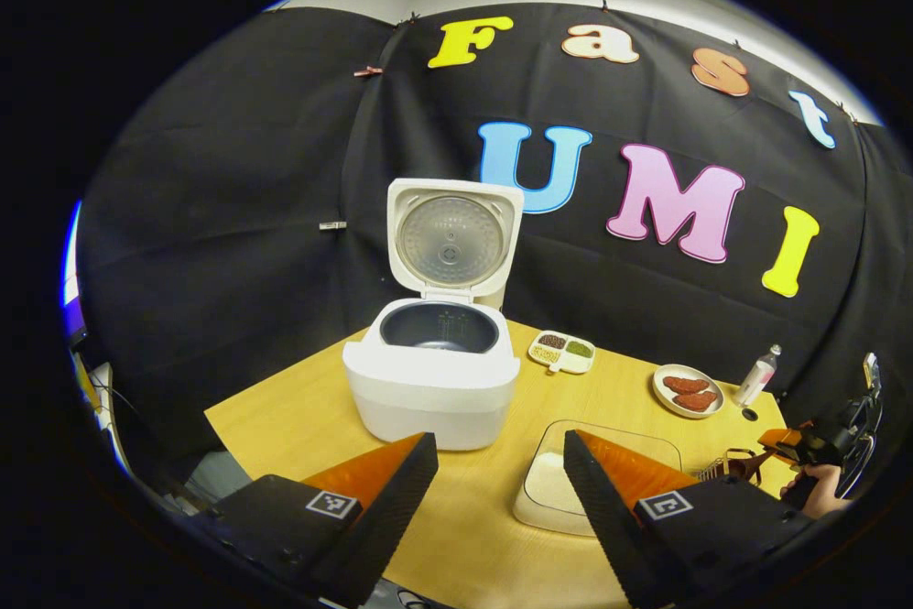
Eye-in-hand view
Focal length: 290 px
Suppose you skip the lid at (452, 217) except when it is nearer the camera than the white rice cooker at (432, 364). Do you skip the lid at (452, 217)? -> yes
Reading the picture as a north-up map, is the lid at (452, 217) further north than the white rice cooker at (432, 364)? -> yes
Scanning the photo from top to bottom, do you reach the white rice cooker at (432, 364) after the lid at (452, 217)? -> yes
